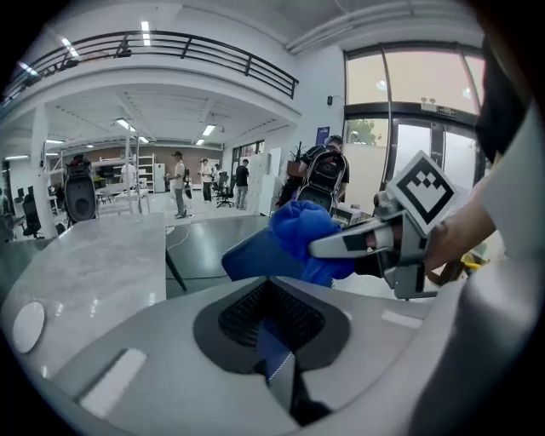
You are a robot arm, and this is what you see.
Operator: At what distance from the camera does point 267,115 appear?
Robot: Around 96.3 inches
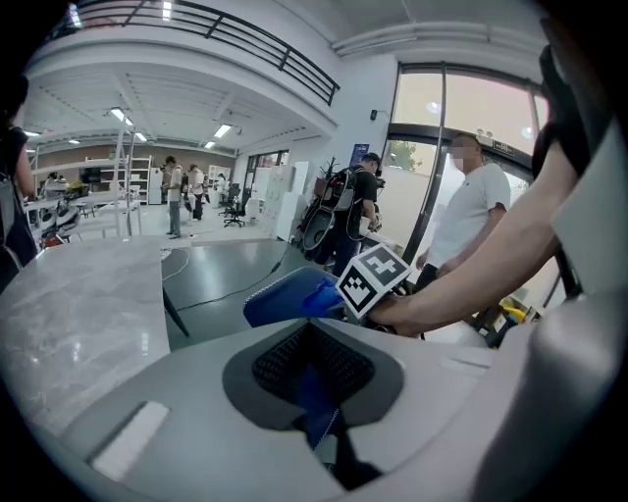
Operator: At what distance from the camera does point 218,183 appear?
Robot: Around 200.5 inches
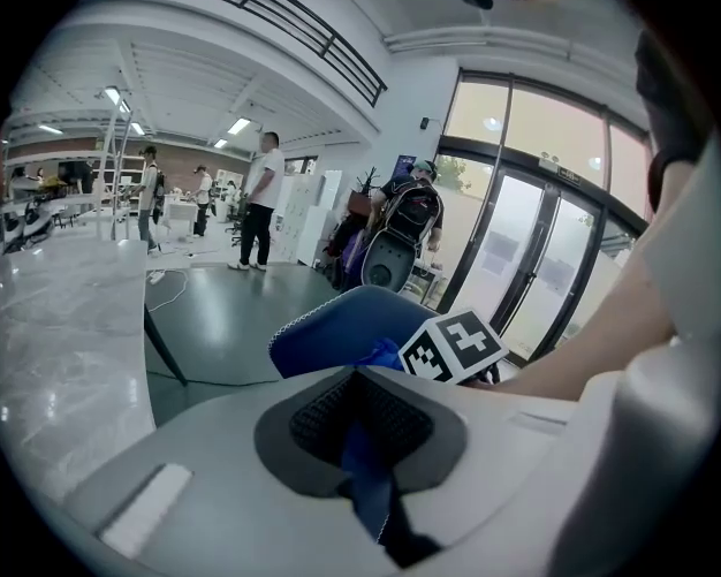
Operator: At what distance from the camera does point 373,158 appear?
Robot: Around 98.5 inches
